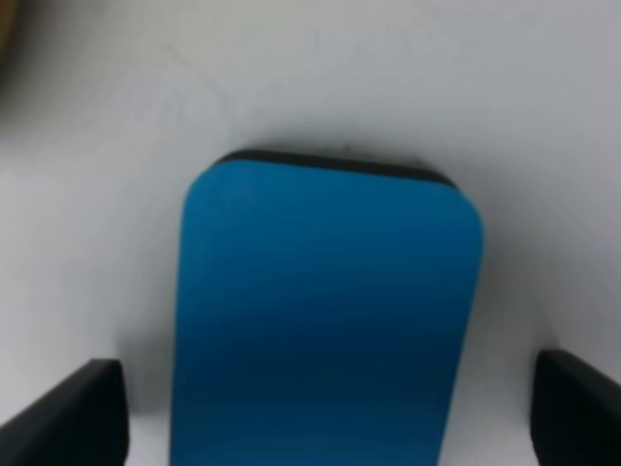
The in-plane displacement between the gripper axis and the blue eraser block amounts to 0.1 centimetres left and 1.5 centimetres up.
